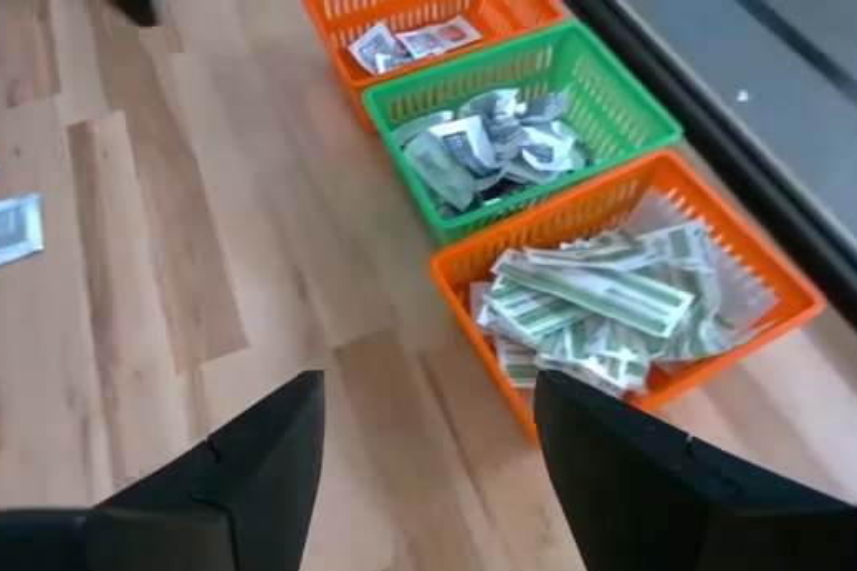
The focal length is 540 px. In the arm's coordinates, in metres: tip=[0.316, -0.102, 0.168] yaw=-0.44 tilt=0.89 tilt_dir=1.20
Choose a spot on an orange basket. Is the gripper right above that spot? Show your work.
Orange basket: pixel (588, 209)
Going straight down, the gripper lands at: (438, 516)
Gap right in the image ≈ 0.089 m
Gap up in the image ≈ 0.150 m
Image right, in the arm's axes = (cos(yaw), sin(yaw)) = (cos(-0.44), sin(-0.44)) = (0.905, -0.426)
Image up, in the arm's axes = (-sin(yaw), cos(yaw)) = (0.426, 0.905)
Move = gap right · image right + gap up · image up = 0.089 · (0.905, -0.426) + 0.150 · (0.426, 0.905) = (0.144, 0.098) m
New position = tip + move = (0.316, -0.102) + (0.144, 0.098) = (0.460, -0.004) m
Length of the move = √(0.144² + 0.098²) = 0.174 m
Lined up (within 0.02 m)? 0.174 ≥ 0.02, so no
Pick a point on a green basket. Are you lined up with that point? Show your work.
Green basket: pixel (555, 58)
Going straight down, the gripper lands at: (438, 516)
Gap right in the image ≈ 0.089 m
Gap up in the image ≈ 0.276 m
Image right, in the arm's axes = (cos(yaw), sin(yaw)) = (cos(-0.44), sin(-0.44)) = (0.905, -0.426)
Image up, in the arm's axes = (-sin(yaw), cos(yaw)) = (0.426, 0.905)
Move = gap right · image right + gap up · image up = 0.089 · (0.905, -0.426) + 0.276 · (0.426, 0.905) = (0.198, 0.212) m
New position = tip + move = (0.316, -0.102) + (0.198, 0.212) = (0.514, 0.110) m
Length of the move = √(0.198² + 0.212²) = 0.290 m
Lined up (within 0.02 m)? 0.290 ≥ 0.02, so no
